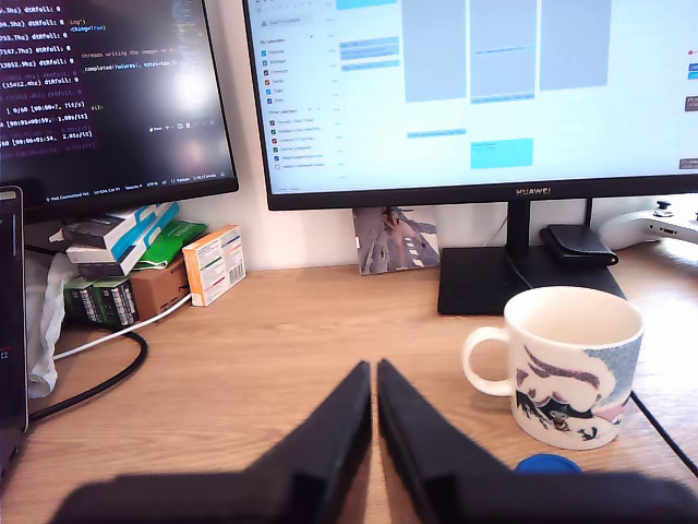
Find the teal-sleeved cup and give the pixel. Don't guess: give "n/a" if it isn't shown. n/a
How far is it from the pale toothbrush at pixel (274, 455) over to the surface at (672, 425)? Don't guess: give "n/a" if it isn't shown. n/a
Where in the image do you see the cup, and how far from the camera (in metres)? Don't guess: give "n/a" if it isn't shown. (567, 367), 0.297 meters
